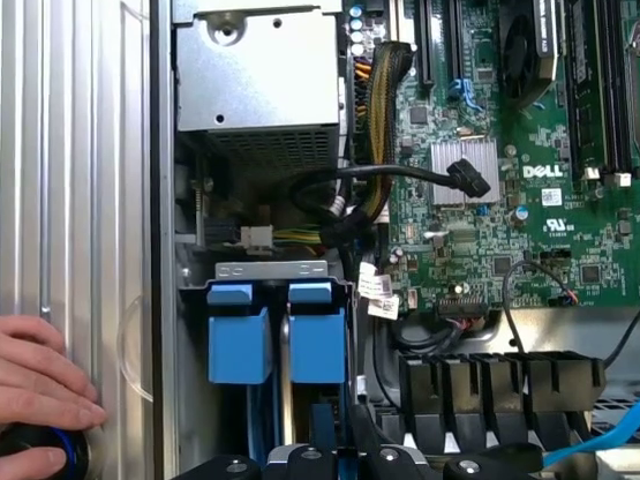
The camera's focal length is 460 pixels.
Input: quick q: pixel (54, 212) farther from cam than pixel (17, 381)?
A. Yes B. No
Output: A.
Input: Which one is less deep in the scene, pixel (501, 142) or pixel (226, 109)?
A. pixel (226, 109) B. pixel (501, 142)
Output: A.
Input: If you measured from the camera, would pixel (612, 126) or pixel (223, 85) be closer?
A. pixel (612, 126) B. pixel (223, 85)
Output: B.
